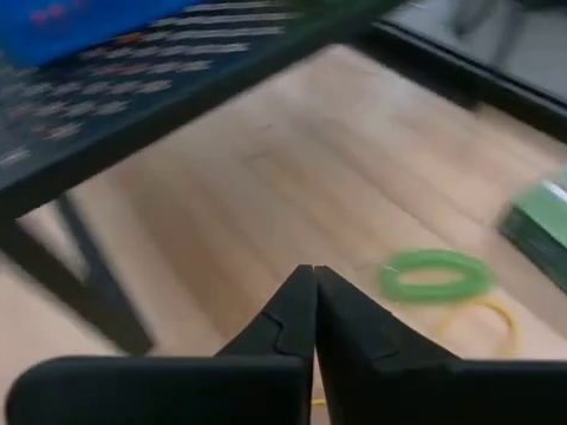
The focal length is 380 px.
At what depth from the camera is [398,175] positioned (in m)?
0.276

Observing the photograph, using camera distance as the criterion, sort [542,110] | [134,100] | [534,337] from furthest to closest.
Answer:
[542,110], [534,337], [134,100]

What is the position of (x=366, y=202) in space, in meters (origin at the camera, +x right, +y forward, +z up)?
(0.057, 0.264, 0.007)

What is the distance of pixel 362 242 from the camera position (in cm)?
24.5

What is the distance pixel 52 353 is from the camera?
21.8cm

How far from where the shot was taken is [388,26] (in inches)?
14.36

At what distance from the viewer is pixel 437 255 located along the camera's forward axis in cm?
23.1

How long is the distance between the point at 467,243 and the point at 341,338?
195 millimetres

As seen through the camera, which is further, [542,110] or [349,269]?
[542,110]

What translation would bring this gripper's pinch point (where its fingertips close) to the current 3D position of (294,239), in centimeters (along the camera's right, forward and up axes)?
(-0.3, 14.2, 0.2)

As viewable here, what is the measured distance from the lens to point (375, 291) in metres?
0.225

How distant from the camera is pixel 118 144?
121 millimetres

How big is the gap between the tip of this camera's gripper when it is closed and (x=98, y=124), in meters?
0.084

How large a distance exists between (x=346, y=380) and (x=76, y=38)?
0.149 meters

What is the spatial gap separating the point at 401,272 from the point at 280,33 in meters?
0.151

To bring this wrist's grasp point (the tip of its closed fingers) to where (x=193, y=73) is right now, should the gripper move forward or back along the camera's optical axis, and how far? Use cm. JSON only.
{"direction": "forward", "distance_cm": 2.3}

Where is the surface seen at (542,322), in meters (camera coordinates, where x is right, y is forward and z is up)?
(0.140, 0.205, -0.060)

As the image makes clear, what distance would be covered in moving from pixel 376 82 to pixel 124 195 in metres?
0.234

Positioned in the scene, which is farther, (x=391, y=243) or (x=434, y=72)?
(x=434, y=72)

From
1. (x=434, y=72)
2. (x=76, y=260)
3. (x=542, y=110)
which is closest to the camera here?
(x=76, y=260)

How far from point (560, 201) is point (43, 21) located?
0.263 m

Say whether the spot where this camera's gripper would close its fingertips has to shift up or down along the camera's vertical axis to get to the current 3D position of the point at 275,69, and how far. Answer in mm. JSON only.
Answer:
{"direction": "up", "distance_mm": 72}

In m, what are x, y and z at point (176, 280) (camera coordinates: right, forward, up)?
(-0.067, 0.239, -0.043)

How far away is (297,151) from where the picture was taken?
0.299 metres

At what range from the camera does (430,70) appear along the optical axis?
0.336 meters

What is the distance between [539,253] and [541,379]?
0.731 feet

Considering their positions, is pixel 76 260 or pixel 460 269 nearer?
pixel 460 269
